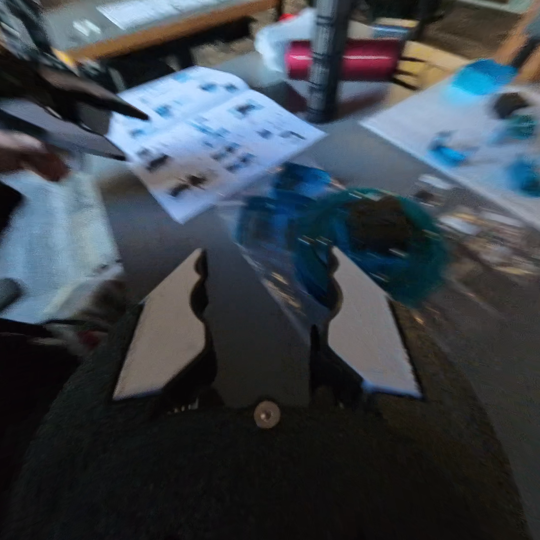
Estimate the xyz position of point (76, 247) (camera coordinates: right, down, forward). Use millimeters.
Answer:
(-1087, -124, 1271)

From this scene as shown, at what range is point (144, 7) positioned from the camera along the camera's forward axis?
0.830m

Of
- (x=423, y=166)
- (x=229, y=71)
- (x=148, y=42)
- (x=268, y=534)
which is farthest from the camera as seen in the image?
(x=148, y=42)

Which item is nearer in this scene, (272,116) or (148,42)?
(272,116)

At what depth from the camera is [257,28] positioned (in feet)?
9.024

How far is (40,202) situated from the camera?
4.865 feet

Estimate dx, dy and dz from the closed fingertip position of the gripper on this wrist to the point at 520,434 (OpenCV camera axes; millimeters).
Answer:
(198, 144, 26)

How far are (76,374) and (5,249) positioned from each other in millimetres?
1917

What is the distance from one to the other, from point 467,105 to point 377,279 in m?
0.451

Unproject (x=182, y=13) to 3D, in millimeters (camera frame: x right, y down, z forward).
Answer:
(-299, -872, 770)

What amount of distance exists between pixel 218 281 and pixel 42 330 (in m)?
0.279

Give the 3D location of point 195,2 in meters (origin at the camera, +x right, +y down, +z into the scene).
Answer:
(-0.271, -0.968, 0.820)

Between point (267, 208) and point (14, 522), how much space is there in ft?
0.982

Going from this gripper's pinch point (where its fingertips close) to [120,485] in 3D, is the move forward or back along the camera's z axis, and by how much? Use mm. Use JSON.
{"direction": "back", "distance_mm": 111}

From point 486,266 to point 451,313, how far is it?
75 millimetres

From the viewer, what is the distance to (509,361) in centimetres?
20.2

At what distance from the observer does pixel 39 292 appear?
114.7 cm

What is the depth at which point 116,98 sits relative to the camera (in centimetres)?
25.6

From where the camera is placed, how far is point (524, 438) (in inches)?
6.96

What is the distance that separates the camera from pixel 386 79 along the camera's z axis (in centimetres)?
45.8

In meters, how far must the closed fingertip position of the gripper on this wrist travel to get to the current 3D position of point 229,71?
0.590

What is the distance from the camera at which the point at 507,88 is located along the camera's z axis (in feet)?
1.327

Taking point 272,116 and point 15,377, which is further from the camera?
point 272,116

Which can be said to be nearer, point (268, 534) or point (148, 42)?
point (268, 534)

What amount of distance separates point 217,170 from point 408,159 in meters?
0.291

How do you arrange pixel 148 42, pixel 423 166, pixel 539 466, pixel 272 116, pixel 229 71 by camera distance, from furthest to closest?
1. pixel 148 42
2. pixel 229 71
3. pixel 272 116
4. pixel 423 166
5. pixel 539 466

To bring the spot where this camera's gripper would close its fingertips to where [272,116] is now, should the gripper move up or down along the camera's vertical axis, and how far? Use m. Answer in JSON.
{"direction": "up", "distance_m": 0.269}
